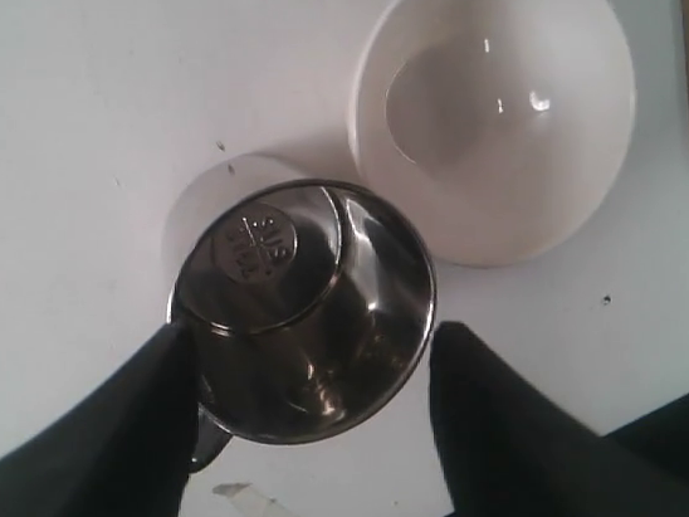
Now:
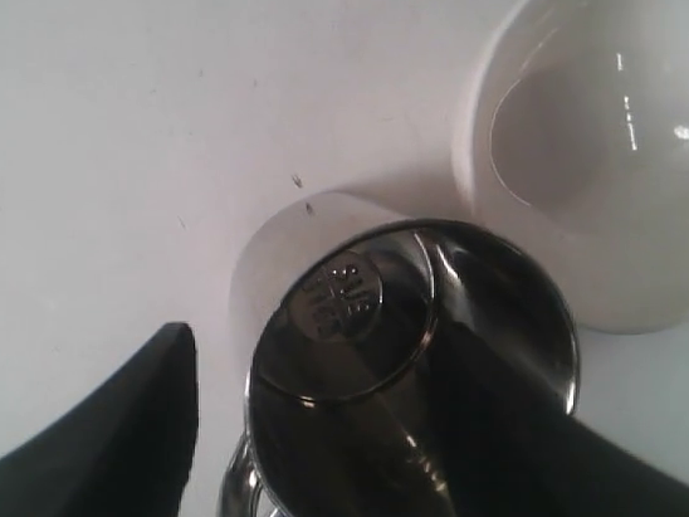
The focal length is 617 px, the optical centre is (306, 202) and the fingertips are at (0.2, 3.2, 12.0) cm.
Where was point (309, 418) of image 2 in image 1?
[227, 344]
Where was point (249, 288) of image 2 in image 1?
[176, 239]
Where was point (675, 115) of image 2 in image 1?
[530, 90]
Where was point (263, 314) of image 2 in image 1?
[184, 256]
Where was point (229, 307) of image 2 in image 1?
[162, 254]
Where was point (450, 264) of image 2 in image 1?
[351, 216]
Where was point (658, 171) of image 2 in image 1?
[518, 137]
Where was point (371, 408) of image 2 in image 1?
[281, 338]
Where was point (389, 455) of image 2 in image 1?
[288, 384]
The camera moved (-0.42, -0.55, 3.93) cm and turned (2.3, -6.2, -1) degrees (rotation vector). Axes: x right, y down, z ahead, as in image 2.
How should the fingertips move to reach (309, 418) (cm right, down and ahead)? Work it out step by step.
Match in image 1: (227, 344)
Lens distortion: small
Without the rotation = (227, 344) rotated by (-2.3, 6.2, 1) degrees = (291, 368)
Shift in y = 368 − 418 = -50 px
Pixels from centre = 368 − 202 = 166 px
Depth = (focal length × move down − pixels from centre × move ahead) ÷ shift = (617 × (-0.55) − 166 × 3.93) ÷ (-50) = (-339.35 − 652.38) ÷ (-50) = -991.73 ÷ (-50) = 19.8 cm
Right of the camera = (x − centre x) × depth ÷ focal length = (309 − 306) × 19.8 ÷ 617 = 0.1 cm
Down from the camera = (y − centre y) × depth ÷ focal length = (418 − 202) × 19.8 ÷ 617 = 6.9 cm
From the fingertips = (right, down, depth) − fingertips = (0.1, 6.9, 19.8) − (0.2, 3.2, 12.0) = (-0.1, 3.7, 7.8) cm
Would closing now pinch that exact spot? no
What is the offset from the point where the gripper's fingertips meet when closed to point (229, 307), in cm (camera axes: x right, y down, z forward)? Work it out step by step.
Match in image 1: (162, 254)
Lens distortion: small
Without the rotation = (162, 254) rotated by (-2.3, 6.2, 1) degrees = (229, 276)
Shift in y = 276 − 307 = -31 px
Pixels from centre = 276 − 202 = 74 px
Depth = (focal length × move down − pixels from centre × move ahead) ÷ shift = (617 × (-0.55) − 74 × 3.93) ÷ (-31) = (-339.35 − 290.82) ÷ (-31) = -630.17 ÷ (-31) = 20.3 cm
Right of the camera = (x − centre x) × depth ÷ focal length = (229 − 306) × 20.3 ÷ 617 = -2.5 cm
Down from the camera = (y − centre y) × depth ÷ focal length = (307 − 202) × 20.3 ÷ 617 = 3.5 cm
From the fingertips = (right, down, depth) − fingertips = (-2.5, 3.5, 20.3) − (0.2, 3.2, 12.0) = (-2.7, 0.3, 8.3) cm
Would closing now pinch that exact spot? no
